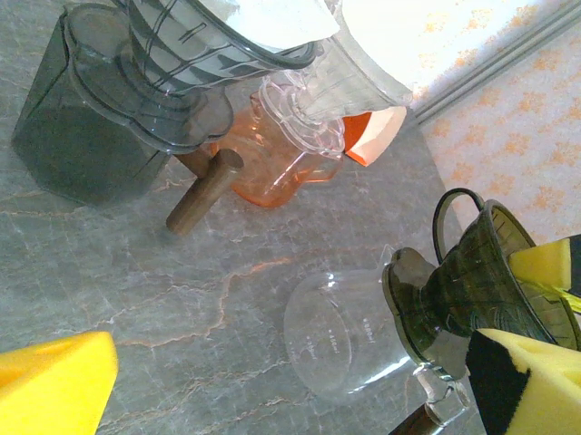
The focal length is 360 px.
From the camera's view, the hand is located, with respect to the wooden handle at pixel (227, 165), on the right.
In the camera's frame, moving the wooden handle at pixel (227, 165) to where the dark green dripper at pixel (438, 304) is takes 5 inches right, 3 inches down and 0 inches forward.
